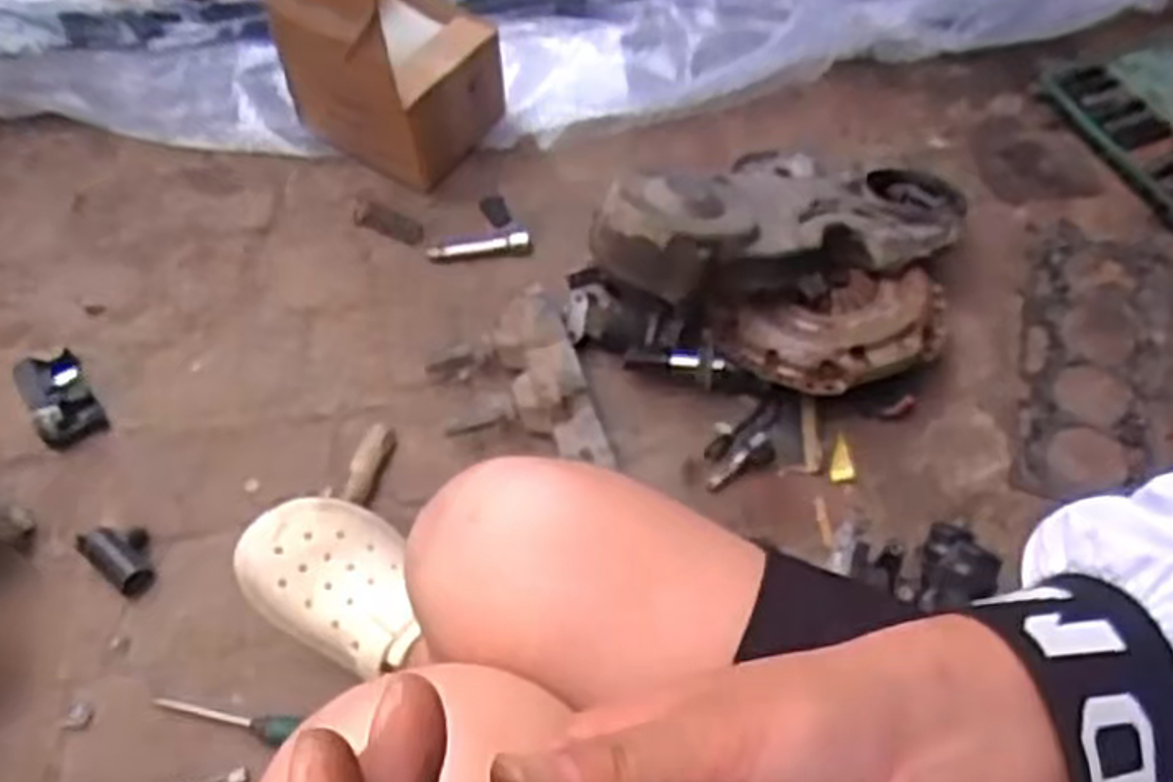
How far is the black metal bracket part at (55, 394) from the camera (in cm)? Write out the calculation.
Edges: (29, 357), (72, 447)
Actual size ≈ 8.9 cm
Size in the image = √((72 − 29)² + (447 − 357)²) = 100 px
Focal length ≈ 1110 px
Depth = focal length × actual size / size in the image = 1110 × 8.9 / 100 = 98.8 cm
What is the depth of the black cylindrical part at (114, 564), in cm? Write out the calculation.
Edges: (75, 546), (151, 546)
Actual size ≈ 6.2 cm
Size in the image = 151 − 75 = 76 px
Depth = focal length × actual size / size in the image = 1110 × 6.2 / 76 = 90.6 cm
